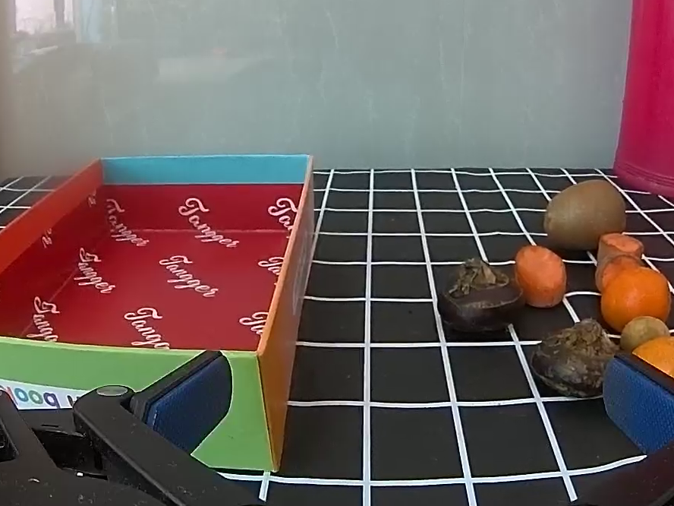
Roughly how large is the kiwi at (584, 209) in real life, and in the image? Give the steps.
Actual size ≈ 4.7 cm
Endpoints: (583, 181), (586, 249)
Size in pixels = √((586 - 583)² + (249 - 181)²) = 68 px
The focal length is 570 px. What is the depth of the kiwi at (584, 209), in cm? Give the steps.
Depth = focal length · actual size / size in pixels = 570 · 4.7 / 68 = 39.4 cm
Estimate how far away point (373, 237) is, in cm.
41.3
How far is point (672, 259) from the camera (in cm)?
38.9
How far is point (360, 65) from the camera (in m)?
0.562
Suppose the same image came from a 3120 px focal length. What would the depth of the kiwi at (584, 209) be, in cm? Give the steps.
Depth = focal length · actual size / size in pixels = 3120 · 4.7 / 68 = 215.6 cm
